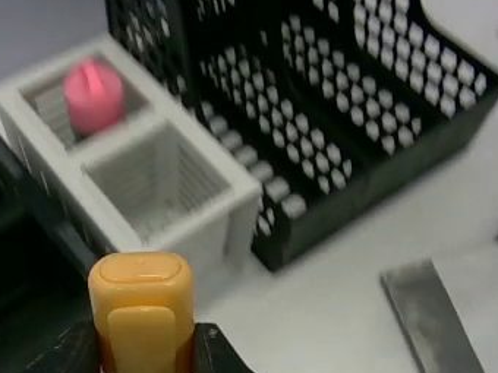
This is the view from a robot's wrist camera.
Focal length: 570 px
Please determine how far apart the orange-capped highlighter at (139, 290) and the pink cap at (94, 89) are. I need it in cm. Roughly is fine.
That's roughly 29 cm.
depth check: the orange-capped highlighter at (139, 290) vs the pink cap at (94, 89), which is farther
Farther: the pink cap
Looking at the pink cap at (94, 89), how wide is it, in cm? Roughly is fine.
The pink cap at (94, 89): about 4 cm.
